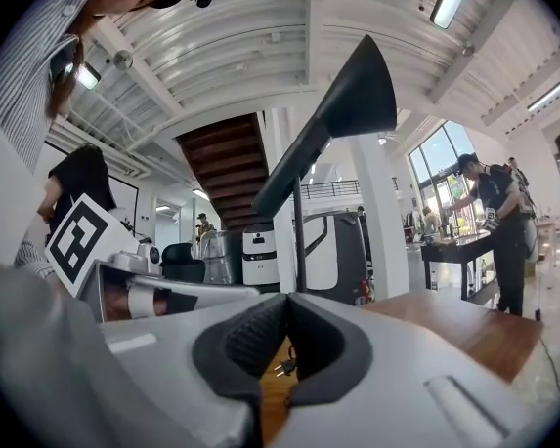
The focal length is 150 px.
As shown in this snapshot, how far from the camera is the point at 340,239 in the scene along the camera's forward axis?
1465 mm

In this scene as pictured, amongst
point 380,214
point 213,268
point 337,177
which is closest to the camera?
point 380,214

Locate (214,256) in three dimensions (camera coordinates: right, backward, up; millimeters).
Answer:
(-1062, -2277, -523)

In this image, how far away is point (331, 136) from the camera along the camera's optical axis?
16.9 centimetres

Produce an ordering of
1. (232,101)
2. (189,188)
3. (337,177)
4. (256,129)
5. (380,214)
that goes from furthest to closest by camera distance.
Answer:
(337,177)
(189,188)
(256,129)
(232,101)
(380,214)

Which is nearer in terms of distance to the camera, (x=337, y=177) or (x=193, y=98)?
(x=193, y=98)

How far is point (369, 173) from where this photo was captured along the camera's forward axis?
1.05 metres

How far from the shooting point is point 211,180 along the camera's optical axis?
250.7cm

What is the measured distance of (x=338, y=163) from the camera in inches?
265.53

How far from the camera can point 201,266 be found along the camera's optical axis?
1.04m

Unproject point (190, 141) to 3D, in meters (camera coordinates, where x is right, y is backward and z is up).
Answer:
(-1.391, -1.903, 1.259)

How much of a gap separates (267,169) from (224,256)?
1571 mm

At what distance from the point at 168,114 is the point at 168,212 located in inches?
151.68

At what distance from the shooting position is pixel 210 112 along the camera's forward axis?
4.778 ft

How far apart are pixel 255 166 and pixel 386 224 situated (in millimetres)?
2090

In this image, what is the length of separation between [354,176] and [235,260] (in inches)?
270.55

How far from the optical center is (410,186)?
5750mm

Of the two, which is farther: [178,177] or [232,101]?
[178,177]

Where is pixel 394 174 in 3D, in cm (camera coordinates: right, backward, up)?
(591.4, -620.5, 259.1)

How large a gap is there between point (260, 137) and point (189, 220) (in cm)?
269.6

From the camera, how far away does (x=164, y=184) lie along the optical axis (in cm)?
306.3

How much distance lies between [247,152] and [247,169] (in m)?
0.31

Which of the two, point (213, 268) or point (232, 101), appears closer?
point (232, 101)
